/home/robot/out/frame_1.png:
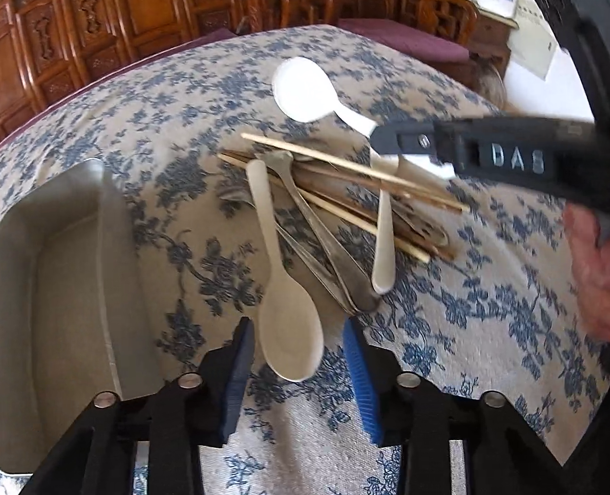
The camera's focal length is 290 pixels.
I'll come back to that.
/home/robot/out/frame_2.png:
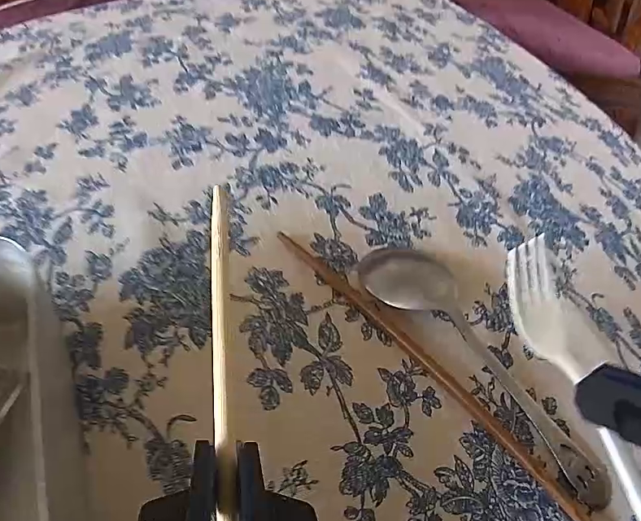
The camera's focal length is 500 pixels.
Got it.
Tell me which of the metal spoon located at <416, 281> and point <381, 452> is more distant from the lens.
the metal spoon located at <416, 281>

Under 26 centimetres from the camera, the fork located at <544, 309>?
yep

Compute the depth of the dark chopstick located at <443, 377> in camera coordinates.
20.5 centimetres

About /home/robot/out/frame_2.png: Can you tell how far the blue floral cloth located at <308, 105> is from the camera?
34.7 centimetres

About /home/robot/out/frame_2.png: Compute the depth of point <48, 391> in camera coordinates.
13.5 centimetres

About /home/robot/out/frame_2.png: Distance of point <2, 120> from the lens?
31.6 centimetres

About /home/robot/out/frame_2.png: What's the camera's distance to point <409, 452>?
18.4 centimetres

